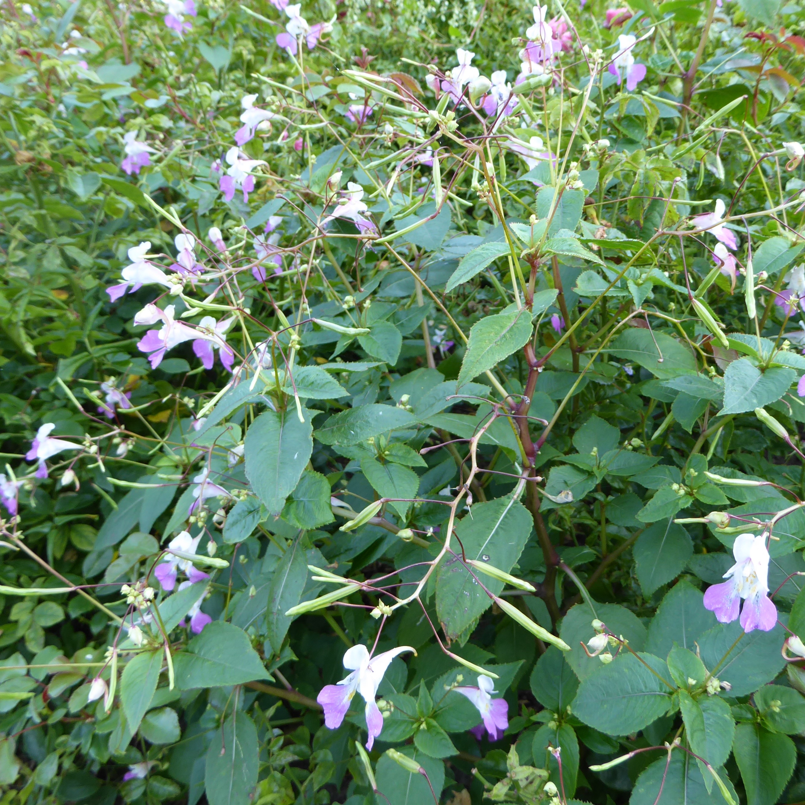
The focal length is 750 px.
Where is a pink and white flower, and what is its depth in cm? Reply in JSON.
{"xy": [359, 685], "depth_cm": 22.1}
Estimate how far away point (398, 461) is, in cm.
27.1
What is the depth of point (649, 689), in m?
0.233
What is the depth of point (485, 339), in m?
0.226
